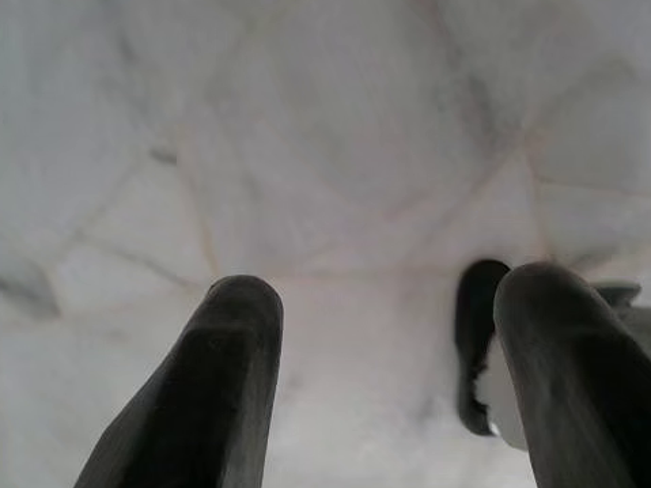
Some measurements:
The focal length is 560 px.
For this image, determine the depth of point (241,31). Give it in centimeters. Return JSON. Answer: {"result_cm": 65.4}
Could you check if point (484,280) is closer to the camera than 30 centimeters? Return JSON. Answer: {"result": false}
Along the viewing direction, how far away is point (340,112), in centimeters? Return JSON. Answer: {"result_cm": 64.2}
Quick one: depth of point (50,284), in centimeters? Return JSON. Answer: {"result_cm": 68.5}
Is the separation between point (373,214) and the camera under 100 centimeters? Return JSON. Answer: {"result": true}
Point (8,341) is how far from the camera, in centimeters? Return JSON. Answer: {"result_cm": 69.2}
Please tell me the depth of point (389,106) as seen from the camera. Give it in centimeters. Return JSON. Answer: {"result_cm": 63.5}
Please estimate how far point (340,112) lies from point (50,284). Give it in centimeters. Return JSON. Answer: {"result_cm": 40.5}
